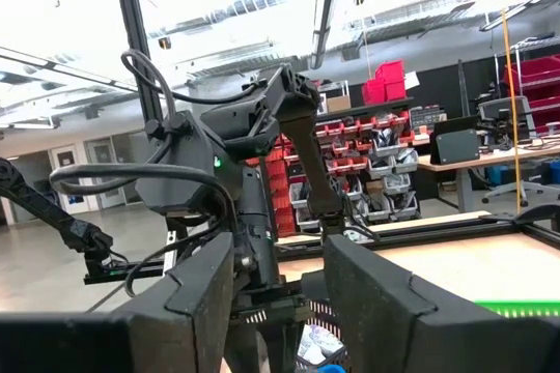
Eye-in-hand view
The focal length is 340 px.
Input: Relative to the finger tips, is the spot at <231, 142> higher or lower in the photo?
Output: higher
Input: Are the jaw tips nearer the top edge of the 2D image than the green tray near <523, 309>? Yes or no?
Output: yes
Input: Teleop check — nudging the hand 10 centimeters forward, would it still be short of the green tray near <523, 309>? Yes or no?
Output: yes
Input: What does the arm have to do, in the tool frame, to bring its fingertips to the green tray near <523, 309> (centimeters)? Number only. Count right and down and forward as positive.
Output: [+28.2, +18.6, +18.8]
